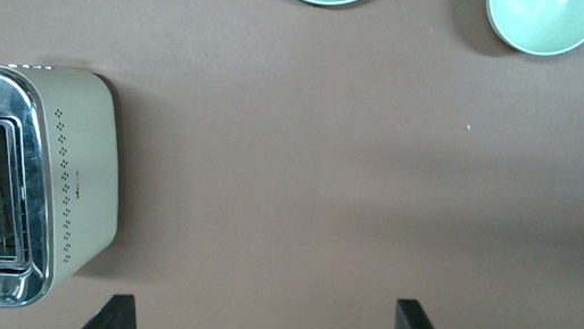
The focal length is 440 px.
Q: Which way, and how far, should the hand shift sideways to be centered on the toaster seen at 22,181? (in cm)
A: 26.0 left
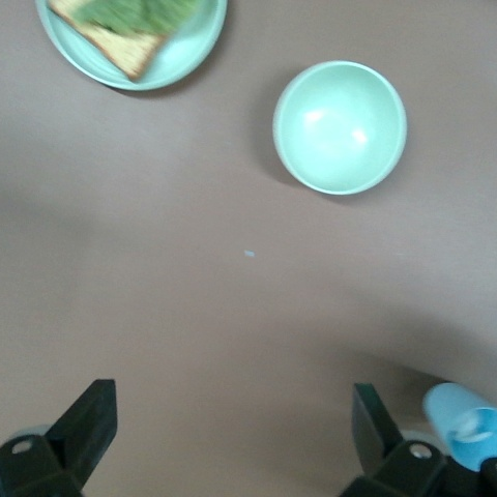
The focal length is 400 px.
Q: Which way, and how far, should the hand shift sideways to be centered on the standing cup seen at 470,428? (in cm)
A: 24.3 right
